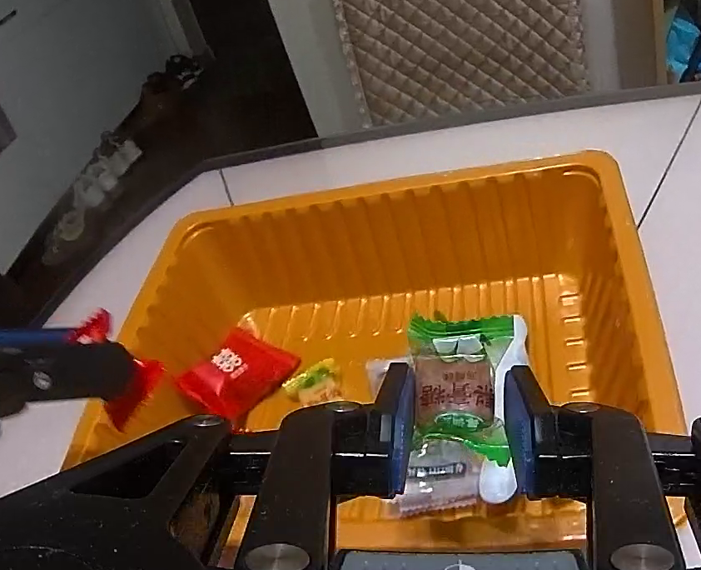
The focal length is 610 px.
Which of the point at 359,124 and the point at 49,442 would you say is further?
the point at 359,124

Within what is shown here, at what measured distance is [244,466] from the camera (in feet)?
0.304

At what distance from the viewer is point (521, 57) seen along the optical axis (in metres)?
1.017

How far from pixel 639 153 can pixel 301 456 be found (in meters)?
0.406

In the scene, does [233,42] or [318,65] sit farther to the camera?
[233,42]

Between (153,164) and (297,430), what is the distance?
8.100ft

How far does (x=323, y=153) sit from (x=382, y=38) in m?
0.610

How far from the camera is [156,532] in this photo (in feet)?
0.213

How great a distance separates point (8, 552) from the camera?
2.30 inches

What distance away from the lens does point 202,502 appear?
0.080 metres

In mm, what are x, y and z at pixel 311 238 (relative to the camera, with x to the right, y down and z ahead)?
(-24, -28, 377)

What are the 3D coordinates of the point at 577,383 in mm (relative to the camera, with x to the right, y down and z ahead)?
(112, 51, 294)

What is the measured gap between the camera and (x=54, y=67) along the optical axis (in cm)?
220.2

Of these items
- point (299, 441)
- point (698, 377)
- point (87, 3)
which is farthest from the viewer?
point (87, 3)

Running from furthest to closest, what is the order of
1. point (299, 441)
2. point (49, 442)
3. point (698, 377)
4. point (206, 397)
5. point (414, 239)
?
1. point (49, 442)
2. point (414, 239)
3. point (206, 397)
4. point (698, 377)
5. point (299, 441)

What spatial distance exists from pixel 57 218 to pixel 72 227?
0.500 feet

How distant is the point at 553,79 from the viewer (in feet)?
3.376

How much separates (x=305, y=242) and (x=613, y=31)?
3.628 ft

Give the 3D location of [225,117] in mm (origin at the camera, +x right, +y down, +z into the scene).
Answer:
(-531, -675, 2471)

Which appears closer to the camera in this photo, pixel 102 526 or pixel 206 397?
pixel 102 526

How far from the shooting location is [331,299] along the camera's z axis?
0.398m

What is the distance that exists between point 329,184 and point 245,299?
138 mm

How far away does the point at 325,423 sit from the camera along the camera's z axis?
95mm
